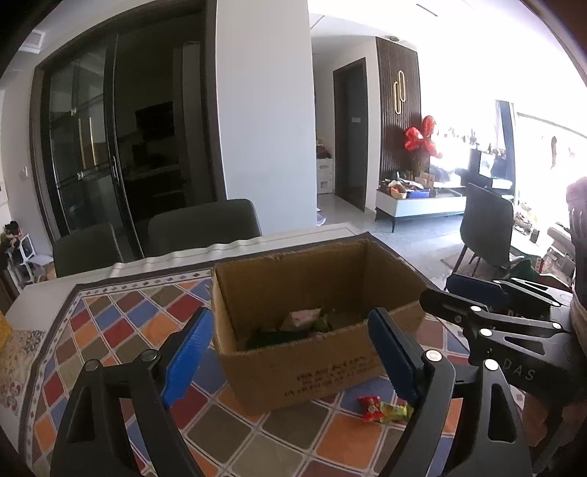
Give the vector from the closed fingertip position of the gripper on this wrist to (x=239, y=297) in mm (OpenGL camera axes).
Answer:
(-72, -34, -181)

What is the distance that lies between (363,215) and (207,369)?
2.797m

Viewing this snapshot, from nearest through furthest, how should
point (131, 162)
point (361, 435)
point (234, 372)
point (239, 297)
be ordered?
1. point (234, 372)
2. point (361, 435)
3. point (239, 297)
4. point (131, 162)

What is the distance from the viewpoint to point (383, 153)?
7.488 feet

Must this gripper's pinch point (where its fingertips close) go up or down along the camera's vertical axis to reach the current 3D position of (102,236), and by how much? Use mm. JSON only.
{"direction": "up", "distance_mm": 84}

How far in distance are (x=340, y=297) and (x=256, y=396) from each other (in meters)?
0.215

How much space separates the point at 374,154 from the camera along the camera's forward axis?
7.863 feet

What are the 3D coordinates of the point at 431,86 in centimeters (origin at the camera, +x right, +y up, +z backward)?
(183.0, 211.4, -191.5)

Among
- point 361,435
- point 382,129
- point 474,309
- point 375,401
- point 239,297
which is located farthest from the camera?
point 382,129

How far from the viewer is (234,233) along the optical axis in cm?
70.2

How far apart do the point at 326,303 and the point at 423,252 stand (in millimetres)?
2005

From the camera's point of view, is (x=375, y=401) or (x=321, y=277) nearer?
(x=375, y=401)

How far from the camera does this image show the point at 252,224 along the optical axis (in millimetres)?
716

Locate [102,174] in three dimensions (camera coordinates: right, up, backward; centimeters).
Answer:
(-237.0, 95.5, -199.1)

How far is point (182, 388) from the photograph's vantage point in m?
0.067

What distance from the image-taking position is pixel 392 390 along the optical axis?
25.2 cm

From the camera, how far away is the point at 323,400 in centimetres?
25.5

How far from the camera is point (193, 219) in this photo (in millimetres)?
665

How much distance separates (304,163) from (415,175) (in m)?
1.779

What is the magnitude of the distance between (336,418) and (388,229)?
2.456 m

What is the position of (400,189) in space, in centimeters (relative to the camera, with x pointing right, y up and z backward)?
(117.0, 64.4, -215.5)

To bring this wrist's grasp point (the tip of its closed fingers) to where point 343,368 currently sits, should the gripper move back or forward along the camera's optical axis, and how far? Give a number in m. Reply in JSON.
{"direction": "forward", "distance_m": 0.087}

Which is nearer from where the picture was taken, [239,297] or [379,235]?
[239,297]

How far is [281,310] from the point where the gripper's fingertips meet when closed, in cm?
22.0

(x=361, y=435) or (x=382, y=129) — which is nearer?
(x=361, y=435)

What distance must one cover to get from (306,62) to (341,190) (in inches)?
102.66

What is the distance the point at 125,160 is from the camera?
252.6 centimetres
